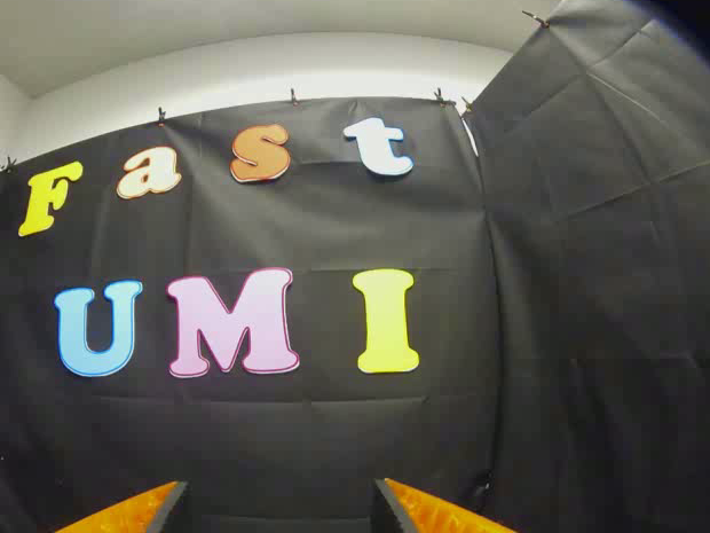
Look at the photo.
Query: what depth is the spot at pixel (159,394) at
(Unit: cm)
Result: about 87.0 centimetres
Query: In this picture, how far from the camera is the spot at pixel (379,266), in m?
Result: about 1.062 metres
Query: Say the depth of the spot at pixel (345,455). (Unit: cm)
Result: about 85.3 centimetres
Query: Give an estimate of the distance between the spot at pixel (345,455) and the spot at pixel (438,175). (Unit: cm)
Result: about 101.5 centimetres
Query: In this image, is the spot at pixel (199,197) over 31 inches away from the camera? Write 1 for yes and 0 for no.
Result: 1
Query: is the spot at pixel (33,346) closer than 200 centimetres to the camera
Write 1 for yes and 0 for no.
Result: 1
